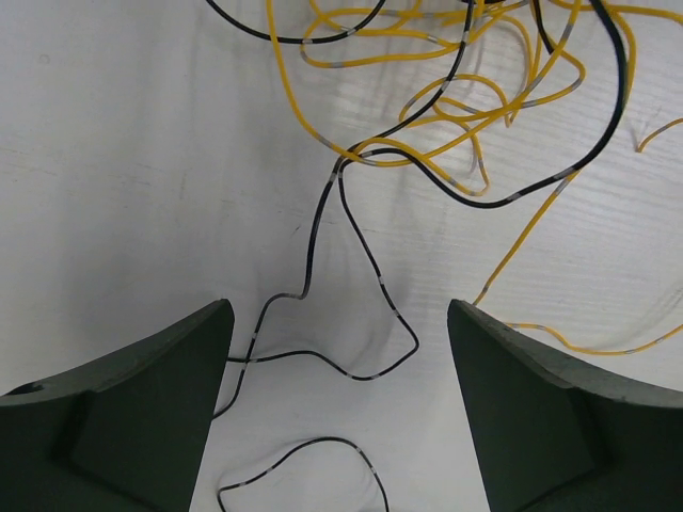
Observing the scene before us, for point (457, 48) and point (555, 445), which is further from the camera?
point (457, 48)

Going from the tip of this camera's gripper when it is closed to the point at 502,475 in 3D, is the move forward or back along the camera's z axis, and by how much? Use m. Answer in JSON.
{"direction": "back", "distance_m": 0.050}

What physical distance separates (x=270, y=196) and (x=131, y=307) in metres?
0.067

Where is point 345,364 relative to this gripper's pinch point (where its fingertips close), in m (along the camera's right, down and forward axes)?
(0.008, 0.023, 0.024)

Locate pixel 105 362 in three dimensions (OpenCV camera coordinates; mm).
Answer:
(-50, 21, 92)

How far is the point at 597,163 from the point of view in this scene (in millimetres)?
153

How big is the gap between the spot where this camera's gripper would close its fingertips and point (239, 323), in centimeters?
3.6

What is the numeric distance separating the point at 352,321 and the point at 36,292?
116mm

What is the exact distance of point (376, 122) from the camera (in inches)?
5.46

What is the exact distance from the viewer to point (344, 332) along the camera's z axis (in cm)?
16.8

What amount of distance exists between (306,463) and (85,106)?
0.549ft

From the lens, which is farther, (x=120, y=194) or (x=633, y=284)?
(x=633, y=284)

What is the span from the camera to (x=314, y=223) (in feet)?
0.492

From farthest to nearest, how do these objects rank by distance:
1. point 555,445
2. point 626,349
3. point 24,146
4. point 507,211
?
point 626,349, point 507,211, point 24,146, point 555,445

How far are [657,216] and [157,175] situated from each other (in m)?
0.194

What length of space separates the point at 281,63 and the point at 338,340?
104 millimetres

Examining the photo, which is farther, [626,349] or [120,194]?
[626,349]

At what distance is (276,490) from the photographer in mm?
196

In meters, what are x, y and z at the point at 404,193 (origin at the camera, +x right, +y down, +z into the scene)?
(0.027, -0.027, 0.149)

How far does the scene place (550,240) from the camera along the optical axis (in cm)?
16.2

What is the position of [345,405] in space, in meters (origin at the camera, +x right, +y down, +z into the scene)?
(0.006, 0.060, 0.182)

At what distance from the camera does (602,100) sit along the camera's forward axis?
0.473ft

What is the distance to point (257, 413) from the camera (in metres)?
0.179

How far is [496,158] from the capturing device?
0.148 m

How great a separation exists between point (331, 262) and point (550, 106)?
0.096 m

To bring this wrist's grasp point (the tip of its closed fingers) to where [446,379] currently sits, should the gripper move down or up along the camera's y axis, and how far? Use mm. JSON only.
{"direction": "down", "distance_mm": 32}

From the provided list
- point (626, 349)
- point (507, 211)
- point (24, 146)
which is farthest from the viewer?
point (626, 349)
